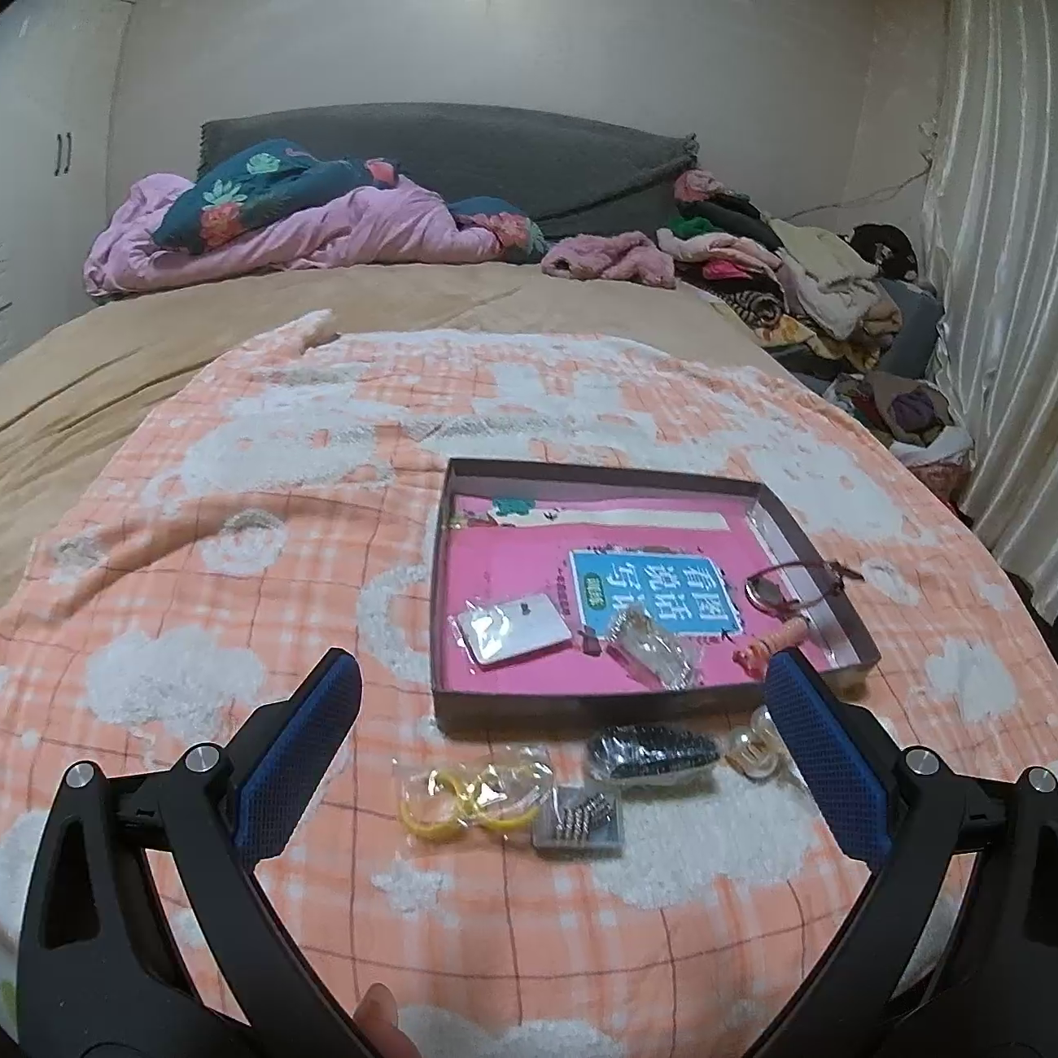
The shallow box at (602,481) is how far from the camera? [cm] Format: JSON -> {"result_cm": 44.2}
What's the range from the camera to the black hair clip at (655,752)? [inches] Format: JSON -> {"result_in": 9.5}
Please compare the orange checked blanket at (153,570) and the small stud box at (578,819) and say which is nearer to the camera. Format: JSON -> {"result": "small stud box"}
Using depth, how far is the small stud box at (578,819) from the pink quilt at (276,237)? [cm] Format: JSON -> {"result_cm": 151.2}
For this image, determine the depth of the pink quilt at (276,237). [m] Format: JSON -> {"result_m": 1.084}
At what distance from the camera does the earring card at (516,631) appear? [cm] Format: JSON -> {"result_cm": 30.8}
